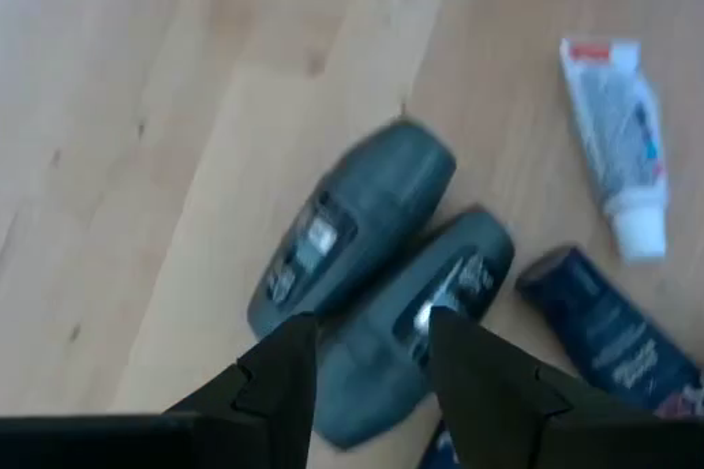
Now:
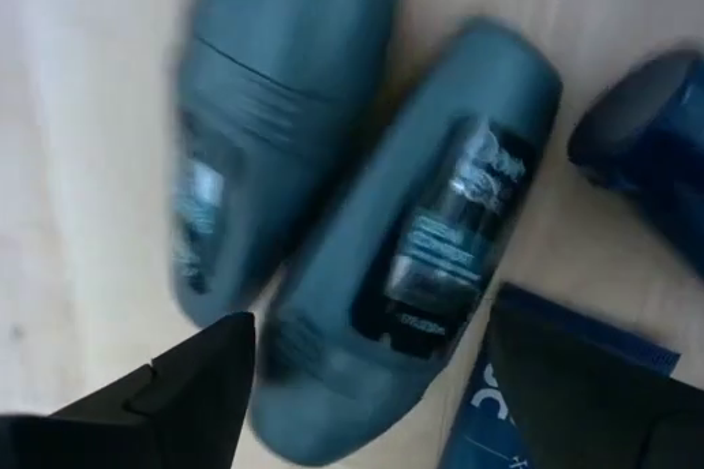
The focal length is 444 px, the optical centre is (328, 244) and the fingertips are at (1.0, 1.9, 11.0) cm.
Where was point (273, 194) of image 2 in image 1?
[361, 256]
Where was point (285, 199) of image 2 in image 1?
[365, 263]
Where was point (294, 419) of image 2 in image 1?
[342, 405]
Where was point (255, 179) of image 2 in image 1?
[355, 244]
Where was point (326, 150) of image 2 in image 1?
[391, 246]
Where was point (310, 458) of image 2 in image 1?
[348, 440]
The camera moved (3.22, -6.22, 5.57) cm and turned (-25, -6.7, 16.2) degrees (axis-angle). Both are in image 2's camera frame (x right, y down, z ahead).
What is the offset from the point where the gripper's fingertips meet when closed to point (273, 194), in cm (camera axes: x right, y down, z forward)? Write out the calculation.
Same point in image 1: (361, 256)
Lens distortion: small
Without the rotation = (361, 256) rotated by (25, 6.7, -16.2) degrees = (392, 33)
Parallax in y = 33 - 194 = -161 px
Pixels from centre = 33 - 244 = -211 px
Depth = (focal length * move down - pixels from centre * move ahead) / parallax = (444 * (-6.22) - (-211) * 5.57) / (-161) = (-2761.68 - (-1175.27)) / (-161) = -1586.41 / (-161) = 9.9 cm
Right of the camera = (x - centre x) * depth / focal length = (273 - 328) * 9.9 / 444 = -1.2 cm
Down from the camera = (y - centre y) * depth / focal length = (194 - 244) * 9.9 / 444 = -1.1 cm
From the fingertips = (right, down, depth) - fingertips = (-1.2, -1.1, 9.9) - (1.0, 1.9, 11.0) = (-2.2, -3.0, -1.1) cm
If I closed now, would that point be between the fingertips? no
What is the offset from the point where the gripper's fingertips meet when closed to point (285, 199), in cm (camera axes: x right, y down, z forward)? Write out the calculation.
Same point in image 1: (365, 263)
Lens distortion: small
Without the rotation = (365, 263) rotated by (25, 6.7, -16.2) degrees = (398, 40)
Parallax in y = 40 - 199 = -159 px
Pixels from centre = 40 - 244 = -204 px
Depth = (focal length * move down - pixels from centre * move ahead) / parallax = (444 * (-6.22) - (-204) * 5.57) / (-159) = (-2761.68 - (-1136.28)) / (-159) = -1625.4 / (-159) = 10.2 cm
Right of the camera = (x - centre x) * depth / focal length = (285 - 328) * 10.2 / 444 = -1.0 cm
Down from the camera = (y - centre y) * depth / focal length = (199 - 244) * 10.2 / 444 = -1.0 cm
From the fingertips = (right, down, depth) - fingertips = (-1.0, -1.0, 10.2) - (1.0, 1.9, 11.0) = (-2.0, -2.9, -0.8) cm
If I closed now, would that point be between the fingertips? no
